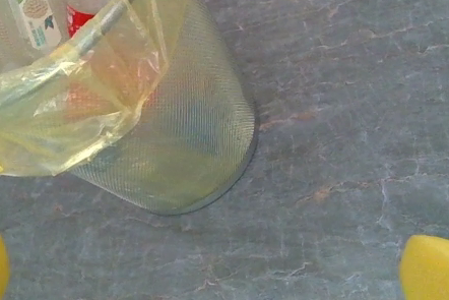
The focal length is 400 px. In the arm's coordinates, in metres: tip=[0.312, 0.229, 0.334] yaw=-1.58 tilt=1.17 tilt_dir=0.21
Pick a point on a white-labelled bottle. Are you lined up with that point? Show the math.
White-labelled bottle: at (35, 13)
Where the gripper would land, going straight down: below the picture
Error right in the picture ≈ -0.227 m
Error up in the picture ≈ 0.290 m
Picture right, in the arm's axes = (cos(yaw), sin(yaw)) = (cos(-1.58), sin(-1.58)) = (-0.009, -1.000)
Picture up, in the arm's axes = (-sin(yaw), cos(yaw)) = (1.000, -0.009)
Move = error right × picture right + error up × picture up = -0.227 × (-0.009, -1.000) + 0.290 × (1.000, -0.009) = (0.292, 0.224) m
Goal = tip + move = (0.312, 0.229) + (0.292, 0.224) = (0.604, 0.453) m
Distance to move = √(0.292² + 0.224²) = 0.368 m
Lined up (within 0.02 m)? 0.368 ≥ 0.02, so no
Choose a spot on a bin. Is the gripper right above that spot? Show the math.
Bin: at (169, 137)
Where the gripper would land, going straight down: below the picture
Error right in the picture ≈ -0.118 m
Error up in the picture ≈ 0.163 m
Picture right, in the arm's axes = (cos(yaw), sin(yaw)) = (cos(-1.58), sin(-1.58)) = (-0.009, -1.000)
Picture up, in the arm's axes = (-sin(yaw), cos(yaw)) = (1.000, -0.009)
Move = error right × picture right + error up × picture up = -0.118 × (-0.009, -1.000) + 0.163 × (1.000, -0.009) = (0.164, 0.117) m
Goal = tip + move = (0.312, 0.229) + (0.164, 0.117) = (0.476, 0.346) m
Distance to move = √(0.164² + 0.117²) = 0.201 m
Lined up (within 0.02 m)? 0.201 ≥ 0.02, so no
